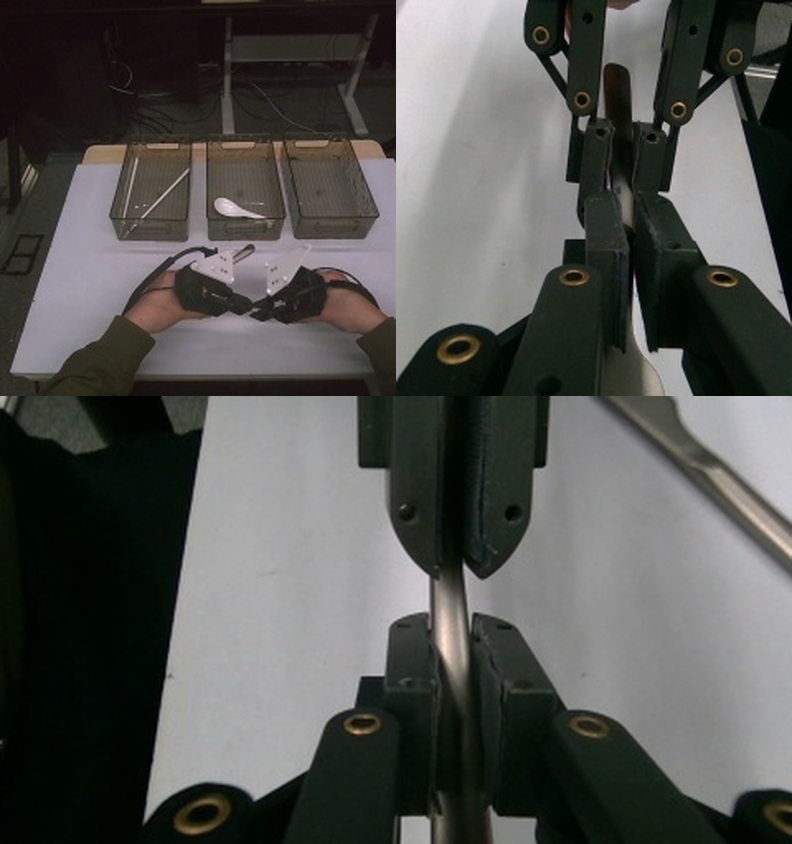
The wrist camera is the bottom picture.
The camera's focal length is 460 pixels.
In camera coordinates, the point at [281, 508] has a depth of 16.9 cm.
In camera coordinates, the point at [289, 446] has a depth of 17.9 cm.
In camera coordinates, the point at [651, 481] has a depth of 16.8 cm.
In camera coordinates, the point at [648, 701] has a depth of 14.0 cm.
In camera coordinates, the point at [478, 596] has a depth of 15.4 cm.
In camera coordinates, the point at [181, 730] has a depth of 14.1 cm.
